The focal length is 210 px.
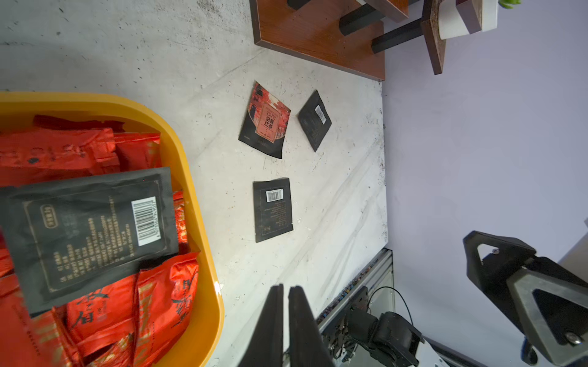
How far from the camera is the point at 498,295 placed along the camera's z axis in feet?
0.74

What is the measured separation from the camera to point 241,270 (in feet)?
1.01

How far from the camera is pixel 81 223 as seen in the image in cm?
13.7

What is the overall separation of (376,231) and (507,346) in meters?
0.43

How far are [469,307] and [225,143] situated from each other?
79.9 cm

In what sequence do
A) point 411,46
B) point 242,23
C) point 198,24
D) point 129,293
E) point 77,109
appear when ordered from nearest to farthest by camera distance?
1. point 77,109
2. point 129,293
3. point 198,24
4. point 242,23
5. point 411,46

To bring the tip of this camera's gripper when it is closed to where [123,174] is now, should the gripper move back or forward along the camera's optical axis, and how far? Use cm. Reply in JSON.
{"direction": "forward", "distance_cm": 5.3}

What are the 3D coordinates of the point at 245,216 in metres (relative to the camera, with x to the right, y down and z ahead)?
(-0.065, 0.051, 0.310)

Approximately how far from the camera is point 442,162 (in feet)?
1.93

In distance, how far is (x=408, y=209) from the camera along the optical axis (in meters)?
0.67

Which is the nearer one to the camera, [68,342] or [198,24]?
[68,342]

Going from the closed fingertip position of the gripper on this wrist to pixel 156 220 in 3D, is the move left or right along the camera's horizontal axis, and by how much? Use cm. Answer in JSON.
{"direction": "left", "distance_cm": 11.0}

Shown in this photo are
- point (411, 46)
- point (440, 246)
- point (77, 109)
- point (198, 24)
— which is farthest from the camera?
point (440, 246)

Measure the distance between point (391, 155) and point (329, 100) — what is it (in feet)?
1.15

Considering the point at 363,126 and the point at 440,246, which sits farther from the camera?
the point at 440,246

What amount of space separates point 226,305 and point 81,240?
0.673 ft

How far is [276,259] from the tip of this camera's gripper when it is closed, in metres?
0.27

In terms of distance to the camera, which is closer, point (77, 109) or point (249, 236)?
point (77, 109)

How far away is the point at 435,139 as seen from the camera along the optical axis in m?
0.59

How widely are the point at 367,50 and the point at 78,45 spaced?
0.56 metres

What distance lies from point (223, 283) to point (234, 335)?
8.0cm

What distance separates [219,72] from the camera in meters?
0.28

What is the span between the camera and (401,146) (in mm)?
654

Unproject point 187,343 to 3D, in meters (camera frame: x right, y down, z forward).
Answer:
(-0.107, 0.160, 0.217)

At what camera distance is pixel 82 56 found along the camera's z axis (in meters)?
0.18

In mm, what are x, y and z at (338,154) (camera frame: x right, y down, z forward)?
(116, -58, 483)

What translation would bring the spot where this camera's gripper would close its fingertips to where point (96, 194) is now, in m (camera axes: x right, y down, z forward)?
(-0.131, -0.042, 0.044)
